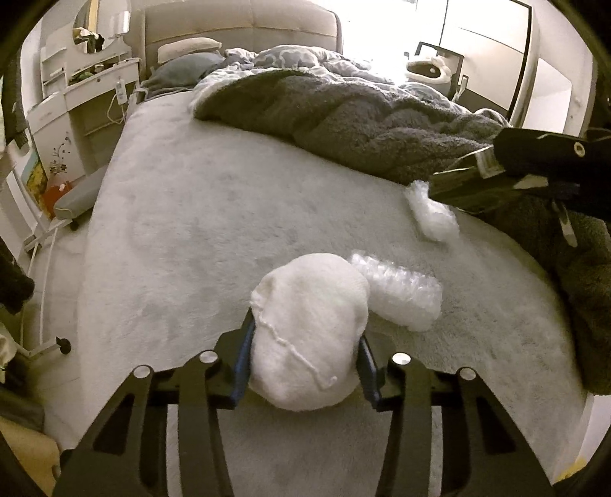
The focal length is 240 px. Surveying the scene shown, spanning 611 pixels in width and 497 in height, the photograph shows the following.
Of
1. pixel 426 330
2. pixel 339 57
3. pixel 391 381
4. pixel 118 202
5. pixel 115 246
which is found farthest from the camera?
pixel 339 57

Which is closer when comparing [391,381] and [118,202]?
[391,381]

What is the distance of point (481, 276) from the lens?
166mm

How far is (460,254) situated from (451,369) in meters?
0.11

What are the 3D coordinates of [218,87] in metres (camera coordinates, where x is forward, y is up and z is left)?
(0.304, 0.278, 0.143)

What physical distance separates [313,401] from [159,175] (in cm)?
28.3

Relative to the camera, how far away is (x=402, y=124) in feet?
0.85

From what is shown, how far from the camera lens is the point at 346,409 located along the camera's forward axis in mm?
100

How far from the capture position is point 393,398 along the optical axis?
0.06 metres

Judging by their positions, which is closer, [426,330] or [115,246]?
[426,330]

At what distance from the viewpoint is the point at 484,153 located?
0.235ft

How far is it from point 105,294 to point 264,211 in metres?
0.15

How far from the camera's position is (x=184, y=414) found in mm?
47

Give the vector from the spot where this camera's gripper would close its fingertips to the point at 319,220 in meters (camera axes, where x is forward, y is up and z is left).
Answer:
(0.063, 0.062, -0.013)

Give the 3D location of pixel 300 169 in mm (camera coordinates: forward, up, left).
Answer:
(250, 93, 4)

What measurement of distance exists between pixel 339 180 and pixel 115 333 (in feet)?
0.81

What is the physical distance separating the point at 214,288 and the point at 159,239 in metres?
0.07

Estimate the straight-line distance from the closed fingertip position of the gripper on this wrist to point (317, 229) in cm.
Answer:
7.9

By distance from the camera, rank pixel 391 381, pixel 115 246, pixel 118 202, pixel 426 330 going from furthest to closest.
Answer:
1. pixel 118 202
2. pixel 115 246
3. pixel 426 330
4. pixel 391 381

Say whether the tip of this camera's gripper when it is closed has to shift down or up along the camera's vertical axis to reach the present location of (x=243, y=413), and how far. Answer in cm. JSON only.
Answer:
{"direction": "down", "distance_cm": 4.5}

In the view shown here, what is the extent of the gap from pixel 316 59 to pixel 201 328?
1.52m

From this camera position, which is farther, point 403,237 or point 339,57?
point 339,57

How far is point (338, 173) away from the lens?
25.0 cm

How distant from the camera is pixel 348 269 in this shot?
10.7 cm

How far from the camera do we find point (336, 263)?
10.8 centimetres

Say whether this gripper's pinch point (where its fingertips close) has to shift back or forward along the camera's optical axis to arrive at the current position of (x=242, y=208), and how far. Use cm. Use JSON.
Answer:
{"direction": "forward", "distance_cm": 6.7}

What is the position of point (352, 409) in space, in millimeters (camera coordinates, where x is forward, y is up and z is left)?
(100, -80, -25)
